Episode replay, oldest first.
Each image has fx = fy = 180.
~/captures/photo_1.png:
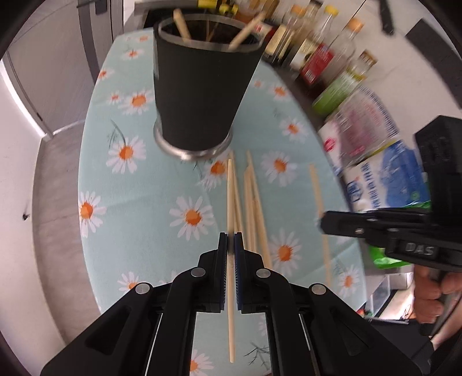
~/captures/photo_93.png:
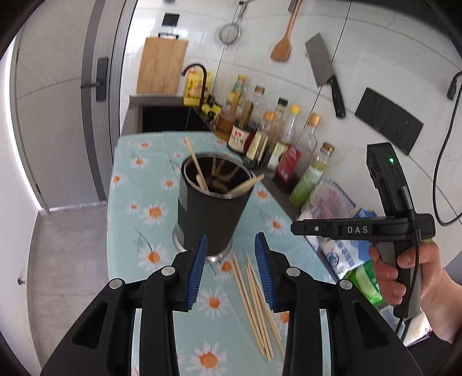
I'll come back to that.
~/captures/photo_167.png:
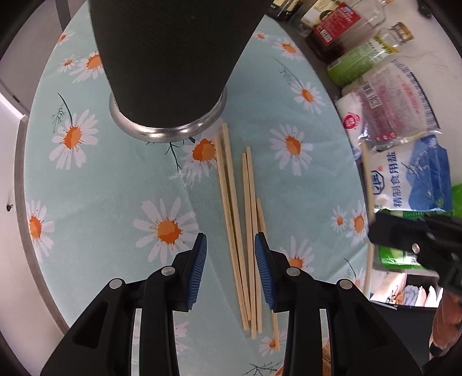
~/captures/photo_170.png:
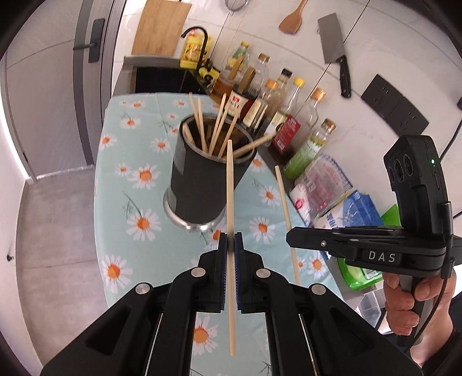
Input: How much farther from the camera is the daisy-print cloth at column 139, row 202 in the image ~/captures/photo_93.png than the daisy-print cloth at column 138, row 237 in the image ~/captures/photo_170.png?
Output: 11 cm
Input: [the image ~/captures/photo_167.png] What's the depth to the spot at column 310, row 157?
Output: roughly 19 cm
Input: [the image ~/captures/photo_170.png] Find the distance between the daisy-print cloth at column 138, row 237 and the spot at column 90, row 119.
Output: roughly 115 cm
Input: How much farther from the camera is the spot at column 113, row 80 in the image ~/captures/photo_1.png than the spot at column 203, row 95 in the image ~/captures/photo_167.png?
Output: 13 cm
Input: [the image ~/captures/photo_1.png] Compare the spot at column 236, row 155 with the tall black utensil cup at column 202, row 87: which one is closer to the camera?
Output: the tall black utensil cup at column 202, row 87
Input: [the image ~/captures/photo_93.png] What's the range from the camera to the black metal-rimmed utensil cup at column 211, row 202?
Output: roughly 22 cm
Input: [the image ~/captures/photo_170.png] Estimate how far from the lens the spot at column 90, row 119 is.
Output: roughly 84 cm
